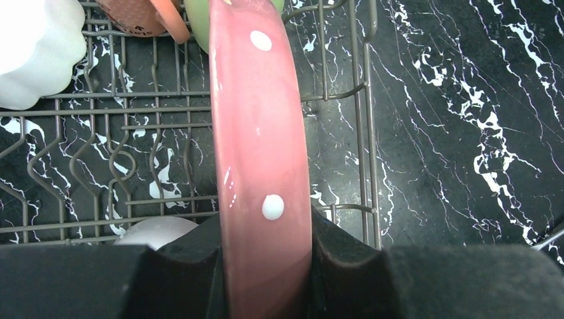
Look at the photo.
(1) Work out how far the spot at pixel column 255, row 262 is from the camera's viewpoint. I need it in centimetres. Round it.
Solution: ~7 cm
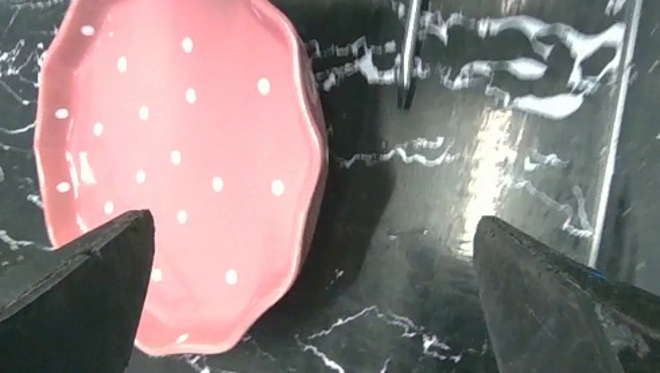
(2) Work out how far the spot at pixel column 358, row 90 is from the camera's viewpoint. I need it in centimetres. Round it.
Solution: ~28 cm
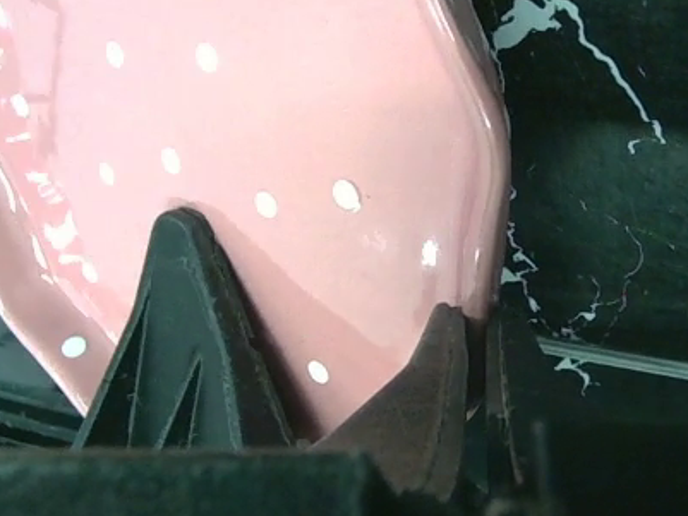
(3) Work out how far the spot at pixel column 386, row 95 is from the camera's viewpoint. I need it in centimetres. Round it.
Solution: ~14 cm
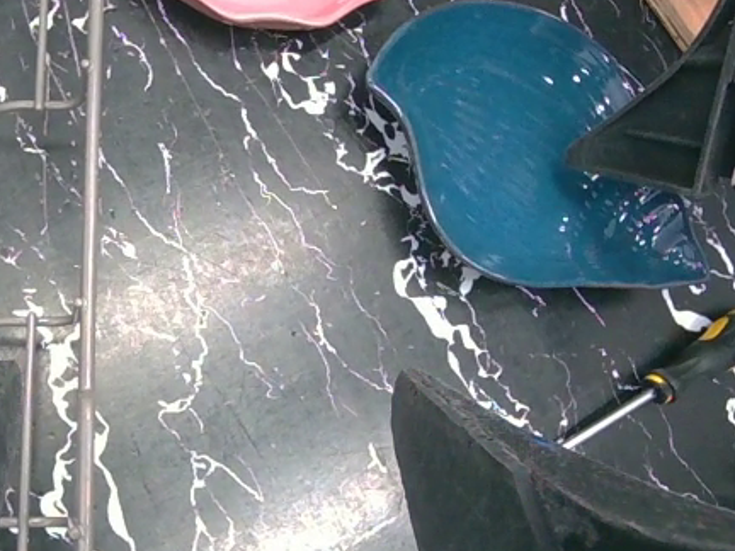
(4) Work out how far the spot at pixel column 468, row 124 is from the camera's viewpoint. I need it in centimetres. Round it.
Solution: ~43 cm
